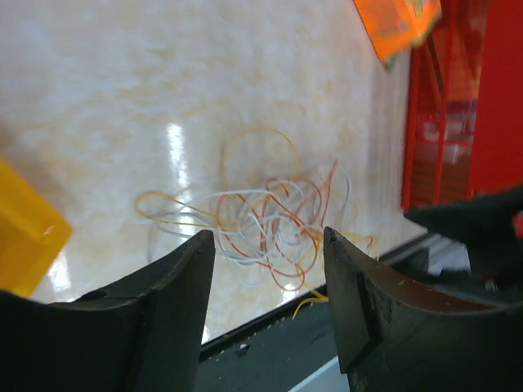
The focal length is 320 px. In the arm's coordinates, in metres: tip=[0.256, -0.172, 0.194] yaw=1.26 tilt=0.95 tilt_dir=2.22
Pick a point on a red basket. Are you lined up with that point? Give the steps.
Red basket: pixel (463, 140)
Going straight down, the gripper lands at: (145, 195)
Gap right in the picture ~ 0.426 m
Gap up in the picture ~ 0.053 m
Picture right, in the arm's axes = (cos(yaw), sin(yaw)) = (cos(1.26), sin(1.26)) = (0.306, 0.952)
Picture up, in the arm's axes = (-sin(yaw), cos(yaw)) = (-0.952, 0.306)
Move = gap right * picture right + gap up * picture up = 0.426 * (0.306, 0.952) + 0.053 * (-0.952, 0.306) = (0.080, 0.422) m
Target = tip + move = (0.256, -0.172) + (0.080, 0.422) = (0.336, 0.250) m
Length of the move = sqrt(0.080**2 + 0.422**2) = 0.430 m
Lined up (within 0.02 m)? 0.430 >= 0.02, so no
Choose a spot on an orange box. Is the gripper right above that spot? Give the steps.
Orange box: pixel (398, 24)
Going straight down, the gripper lands at: (145, 195)
Gap right in the picture ~ 0.309 m
Gap up in the picture ~ 0.199 m
Picture right, in the arm's axes = (cos(yaw), sin(yaw)) = (cos(1.26), sin(1.26)) = (0.306, 0.952)
Picture up, in the arm's axes = (-sin(yaw), cos(yaw)) = (-0.952, 0.306)
Move = gap right * picture right + gap up * picture up = 0.309 * (0.306, 0.952) + 0.199 * (-0.952, 0.306) = (-0.095, 0.355) m
Target = tip + move = (0.256, -0.172) + (-0.095, 0.355) = (0.161, 0.183) m
Length of the move = sqrt((-0.095)**2 + 0.355**2) = 0.367 m
Lined up (within 0.02 m)? 0.367 >= 0.02, so no
